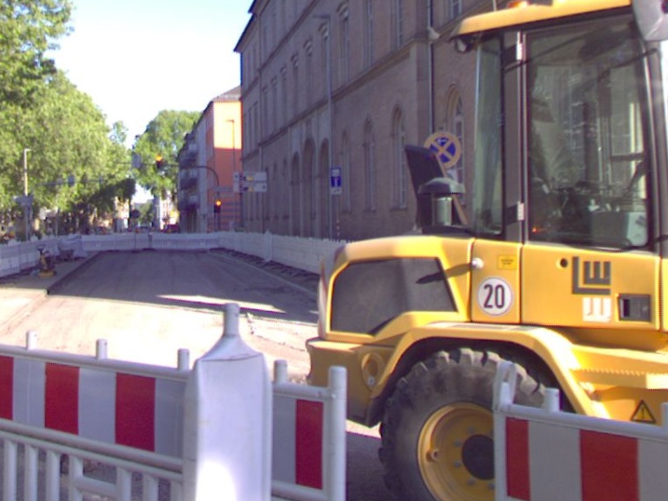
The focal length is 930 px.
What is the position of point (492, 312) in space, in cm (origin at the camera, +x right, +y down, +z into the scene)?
(77, 30, 493)

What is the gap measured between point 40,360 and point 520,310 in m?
8.50

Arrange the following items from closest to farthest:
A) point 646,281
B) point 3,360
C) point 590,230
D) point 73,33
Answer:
point 646,281 → point 590,230 → point 3,360 → point 73,33

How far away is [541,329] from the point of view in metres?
4.73

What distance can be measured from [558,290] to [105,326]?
12574 millimetres

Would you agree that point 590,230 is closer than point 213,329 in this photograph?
Yes

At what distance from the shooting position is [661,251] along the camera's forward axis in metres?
4.50

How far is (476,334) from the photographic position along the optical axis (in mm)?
4699

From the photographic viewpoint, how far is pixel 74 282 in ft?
99.3

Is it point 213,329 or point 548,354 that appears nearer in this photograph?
point 548,354

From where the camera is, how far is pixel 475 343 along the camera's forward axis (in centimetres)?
514

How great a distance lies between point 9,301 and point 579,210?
59.2 ft

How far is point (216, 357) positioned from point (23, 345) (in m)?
3.13

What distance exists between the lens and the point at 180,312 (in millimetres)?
18808

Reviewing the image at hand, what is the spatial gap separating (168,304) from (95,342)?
21.4ft

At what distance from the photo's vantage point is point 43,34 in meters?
34.8

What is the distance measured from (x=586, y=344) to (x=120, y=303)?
17360 mm

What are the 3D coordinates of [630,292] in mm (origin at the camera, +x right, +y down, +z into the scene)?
(1306, 182, 4527)

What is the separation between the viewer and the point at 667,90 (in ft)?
14.6

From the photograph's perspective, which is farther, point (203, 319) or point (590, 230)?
point (203, 319)

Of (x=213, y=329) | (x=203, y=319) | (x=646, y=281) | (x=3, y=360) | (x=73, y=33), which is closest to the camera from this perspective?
(x=646, y=281)

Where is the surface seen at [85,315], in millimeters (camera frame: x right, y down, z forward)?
(-5020, 1283, 18255)

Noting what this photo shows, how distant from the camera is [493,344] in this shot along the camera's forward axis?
5101mm
